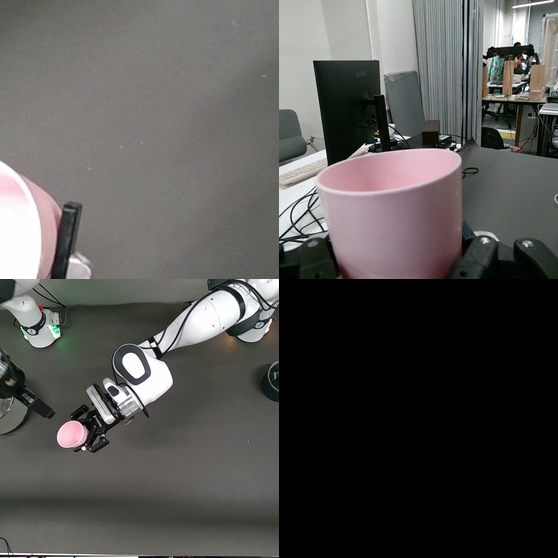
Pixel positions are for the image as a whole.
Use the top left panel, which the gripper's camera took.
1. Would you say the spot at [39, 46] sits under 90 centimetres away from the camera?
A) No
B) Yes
B
